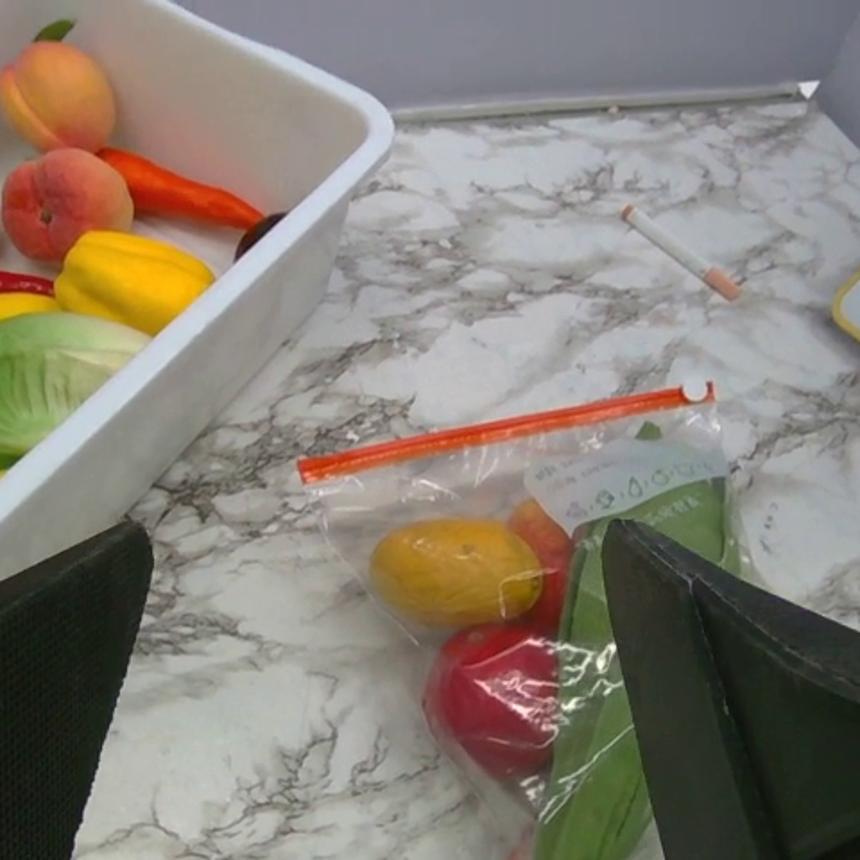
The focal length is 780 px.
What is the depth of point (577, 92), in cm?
78.9
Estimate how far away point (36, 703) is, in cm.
10.2
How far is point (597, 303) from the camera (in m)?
0.620
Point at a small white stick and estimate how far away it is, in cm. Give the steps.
Position in the image: (667, 242)
Opposite edges: (624, 208), (736, 294)
Size in pixels = √((736 − 624)² + (294 − 208)²) = 141 px
True size ≈ 12.3 cm
Distance from the camera = focal length × true size ÷ size in pixels = 780 × 12.3 ÷ 141 = 68.0 cm
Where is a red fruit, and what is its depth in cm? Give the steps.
Position in the image: (493, 679)
Opposite edges: (490, 626), (490, 773)
Size in pixels = 773 − 626 = 147 px
True size ≈ 6.7 cm
Distance from the camera = focal length × true size ÷ size in pixels = 780 × 6.7 ÷ 147 = 35.6 cm
